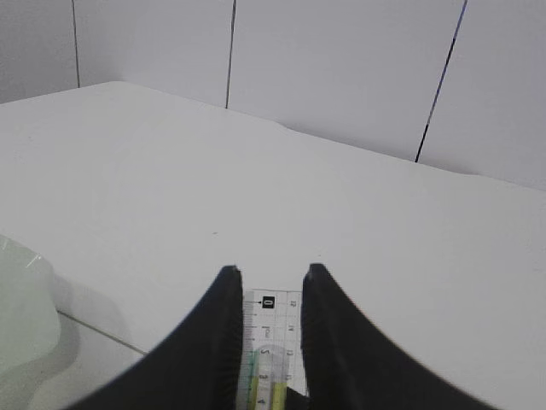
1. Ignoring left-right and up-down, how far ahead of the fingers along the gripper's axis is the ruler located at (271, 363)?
0.03 metres
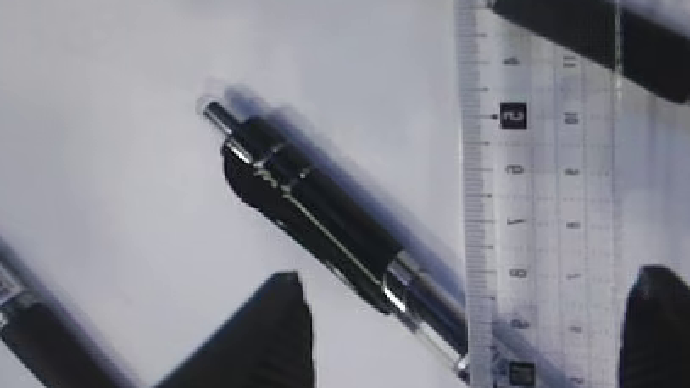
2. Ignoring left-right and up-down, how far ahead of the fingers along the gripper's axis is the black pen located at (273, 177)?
0.05 metres
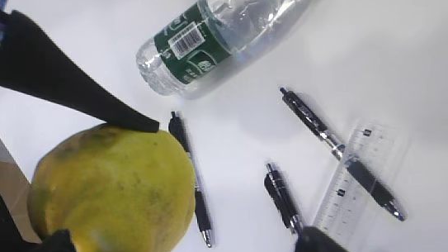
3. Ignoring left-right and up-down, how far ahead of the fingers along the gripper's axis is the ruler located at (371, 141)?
0.19 metres
